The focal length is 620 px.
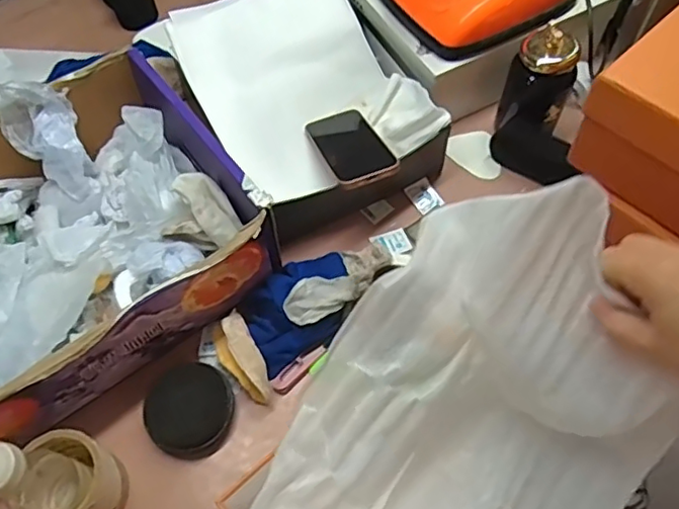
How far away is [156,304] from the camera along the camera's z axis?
0.597 m

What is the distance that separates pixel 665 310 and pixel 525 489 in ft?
0.564

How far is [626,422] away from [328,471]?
0.675 feet

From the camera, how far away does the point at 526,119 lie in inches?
30.99

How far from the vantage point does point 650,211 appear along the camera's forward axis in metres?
0.448

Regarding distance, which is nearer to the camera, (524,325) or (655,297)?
(655,297)

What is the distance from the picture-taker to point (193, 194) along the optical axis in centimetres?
66.6

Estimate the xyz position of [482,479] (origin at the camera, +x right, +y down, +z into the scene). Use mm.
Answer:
(104, 164, 456)

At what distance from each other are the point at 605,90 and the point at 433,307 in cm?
18.2

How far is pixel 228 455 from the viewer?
2.107 feet

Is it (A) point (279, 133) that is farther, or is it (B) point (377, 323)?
(A) point (279, 133)

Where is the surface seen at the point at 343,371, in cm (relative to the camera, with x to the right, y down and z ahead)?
(0.3, 8.2, 43.1)

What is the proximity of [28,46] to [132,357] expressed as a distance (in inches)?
24.49

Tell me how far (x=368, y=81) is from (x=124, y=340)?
0.440 metres

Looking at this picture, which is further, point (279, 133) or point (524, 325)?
point (279, 133)

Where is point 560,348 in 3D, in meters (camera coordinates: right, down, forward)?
(0.151, 0.064, 0.428)

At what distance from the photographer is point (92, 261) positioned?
2.301ft

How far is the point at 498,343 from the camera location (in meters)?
0.422

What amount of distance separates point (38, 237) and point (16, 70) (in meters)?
0.356

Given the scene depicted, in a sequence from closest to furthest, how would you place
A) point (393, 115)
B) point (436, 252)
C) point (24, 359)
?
1. point (436, 252)
2. point (24, 359)
3. point (393, 115)

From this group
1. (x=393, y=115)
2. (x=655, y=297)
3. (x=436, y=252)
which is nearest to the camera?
(x=655, y=297)

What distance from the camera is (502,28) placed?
2.453 feet

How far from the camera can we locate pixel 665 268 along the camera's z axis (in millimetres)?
370
